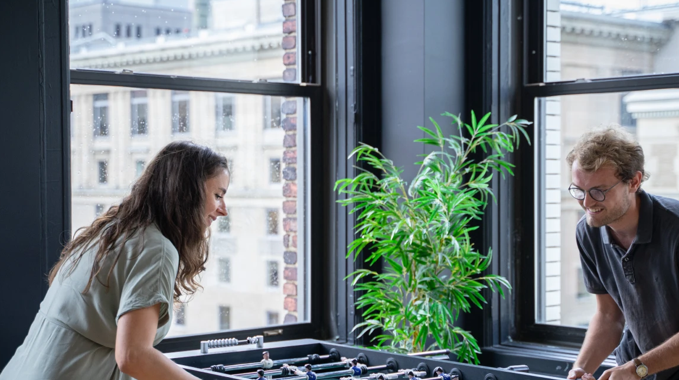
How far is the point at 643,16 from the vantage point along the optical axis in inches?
163

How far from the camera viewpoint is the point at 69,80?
3547 millimetres

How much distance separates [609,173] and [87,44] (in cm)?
236

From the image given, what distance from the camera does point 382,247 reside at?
404cm

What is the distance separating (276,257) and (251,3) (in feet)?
4.27

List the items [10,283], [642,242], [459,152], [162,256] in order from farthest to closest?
[459,152] → [10,283] → [642,242] → [162,256]

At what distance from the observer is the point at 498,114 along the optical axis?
4423 millimetres

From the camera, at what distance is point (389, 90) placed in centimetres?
454

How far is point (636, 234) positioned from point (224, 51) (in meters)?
2.34

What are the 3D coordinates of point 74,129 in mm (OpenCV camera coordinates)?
(-1173, -269, 3942)

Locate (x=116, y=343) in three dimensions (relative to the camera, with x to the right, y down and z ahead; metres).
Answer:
(-0.56, 0.38, 2.22)

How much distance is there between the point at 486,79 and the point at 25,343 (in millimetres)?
2719

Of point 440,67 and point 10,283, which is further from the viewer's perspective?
point 440,67

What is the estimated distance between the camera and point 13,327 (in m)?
3.39

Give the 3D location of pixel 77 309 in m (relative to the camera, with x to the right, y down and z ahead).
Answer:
(-0.68, 0.31, 2.31)

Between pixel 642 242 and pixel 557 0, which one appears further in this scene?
pixel 557 0

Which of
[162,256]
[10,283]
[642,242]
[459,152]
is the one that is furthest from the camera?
[459,152]

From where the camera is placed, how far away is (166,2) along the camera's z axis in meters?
4.23

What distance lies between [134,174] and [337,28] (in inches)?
51.4

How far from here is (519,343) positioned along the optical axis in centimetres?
442

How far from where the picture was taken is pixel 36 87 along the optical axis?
11.4 feet

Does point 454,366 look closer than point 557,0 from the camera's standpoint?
Yes

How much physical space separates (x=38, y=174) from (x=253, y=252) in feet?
4.34
